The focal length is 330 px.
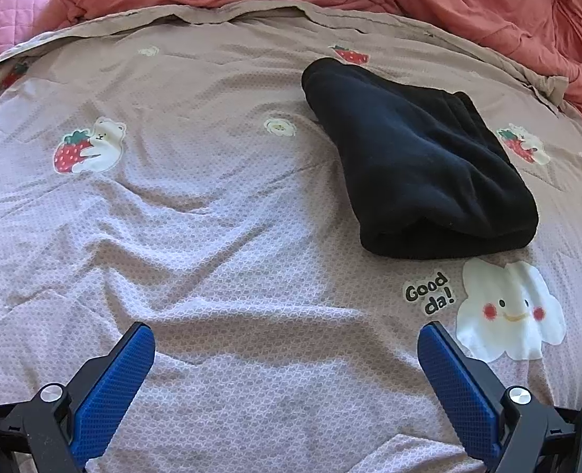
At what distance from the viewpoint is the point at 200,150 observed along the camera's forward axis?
30.0cm

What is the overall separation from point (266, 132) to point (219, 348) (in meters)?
0.221

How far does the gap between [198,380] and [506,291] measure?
0.870 feet

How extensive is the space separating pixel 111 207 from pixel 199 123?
134 millimetres

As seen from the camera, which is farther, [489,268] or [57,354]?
[489,268]

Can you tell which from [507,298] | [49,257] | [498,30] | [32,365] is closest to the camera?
[32,365]

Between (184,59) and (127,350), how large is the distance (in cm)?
43.3

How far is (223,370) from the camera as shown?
0.187m

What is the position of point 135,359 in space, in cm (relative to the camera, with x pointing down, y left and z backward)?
(4.1, 5.2, -9.5)

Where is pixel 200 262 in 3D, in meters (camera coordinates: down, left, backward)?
(0.018, 0.065, -0.228)

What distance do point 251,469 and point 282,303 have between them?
0.369ft

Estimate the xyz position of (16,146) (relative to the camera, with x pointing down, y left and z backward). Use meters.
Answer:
(-0.112, 0.336, -0.282)

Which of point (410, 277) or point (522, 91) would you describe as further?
point (522, 91)

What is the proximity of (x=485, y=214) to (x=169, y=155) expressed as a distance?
0.290m

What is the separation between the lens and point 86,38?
1.292ft

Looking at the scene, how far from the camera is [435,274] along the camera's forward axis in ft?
0.813

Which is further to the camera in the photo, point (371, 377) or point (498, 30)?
point (498, 30)

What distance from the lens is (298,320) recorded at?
203 mm

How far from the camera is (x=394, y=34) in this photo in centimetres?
51.2

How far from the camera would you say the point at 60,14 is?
46.8cm

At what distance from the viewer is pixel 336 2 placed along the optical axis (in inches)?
21.42

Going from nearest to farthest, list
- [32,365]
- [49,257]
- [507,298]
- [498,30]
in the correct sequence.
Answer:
1. [32,365]
2. [49,257]
3. [507,298]
4. [498,30]

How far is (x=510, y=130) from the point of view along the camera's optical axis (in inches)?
15.82
